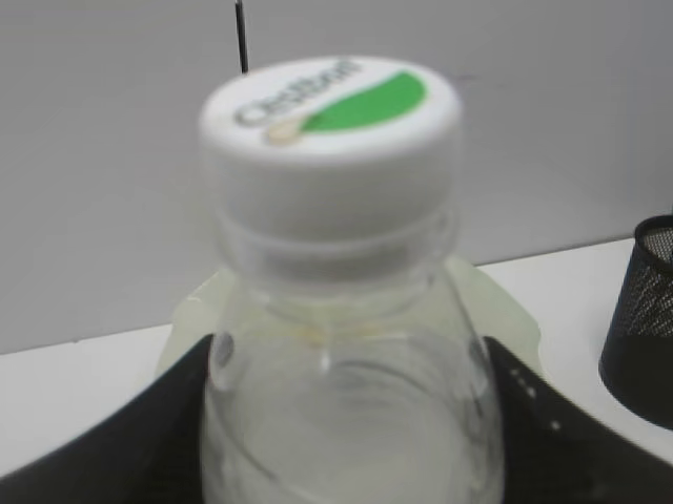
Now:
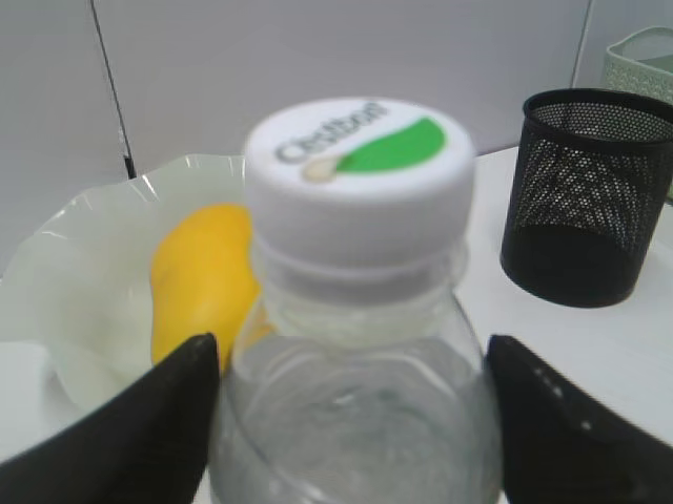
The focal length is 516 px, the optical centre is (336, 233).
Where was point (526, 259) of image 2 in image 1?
[628, 377]
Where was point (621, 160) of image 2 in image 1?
out of view
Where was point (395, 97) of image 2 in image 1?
[503, 191]
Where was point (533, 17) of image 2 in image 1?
[649, 122]
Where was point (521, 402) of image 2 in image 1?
on the gripper
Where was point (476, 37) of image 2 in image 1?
[589, 140]
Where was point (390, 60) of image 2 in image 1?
[501, 159]
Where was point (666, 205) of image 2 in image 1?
out of view
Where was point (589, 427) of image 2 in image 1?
on the gripper
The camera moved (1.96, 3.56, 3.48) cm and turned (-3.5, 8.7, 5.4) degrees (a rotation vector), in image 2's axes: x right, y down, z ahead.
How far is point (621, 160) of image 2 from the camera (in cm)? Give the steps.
Match in image 1: out of view, so can't triangulate
Depth: about 24.8 cm
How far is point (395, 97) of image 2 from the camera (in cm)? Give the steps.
Match in image 1: (503, 191)
Lens distortion: small
With the camera's turn undone = (503, 191) rotated by (3.5, -8.7, -5.4) degrees = (415, 150)
Shift in y = 150 - 97 = 53 px
Pixels from centre = 150 - 233 = -83 px
Depth = (focal length * move down - pixels from centre * move ahead) / shift = (516 * 3.56 - (-83) * 3.48) / 53 = (1836.96 - (-288.84)) / 53 = 2125.8 / 53 = 40.1 cm
